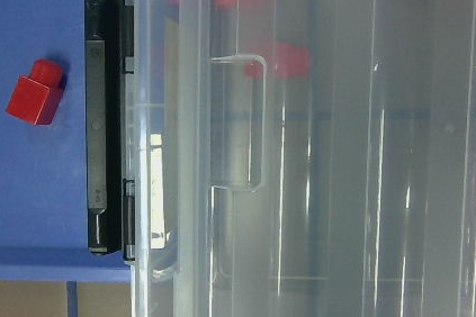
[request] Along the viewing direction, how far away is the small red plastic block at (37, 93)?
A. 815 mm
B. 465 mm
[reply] B. 465 mm
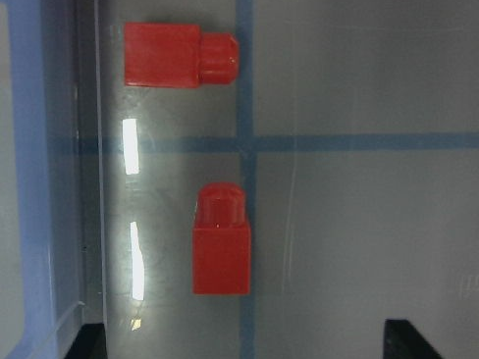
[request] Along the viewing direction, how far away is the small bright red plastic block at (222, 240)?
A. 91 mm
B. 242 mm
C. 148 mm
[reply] B. 242 mm
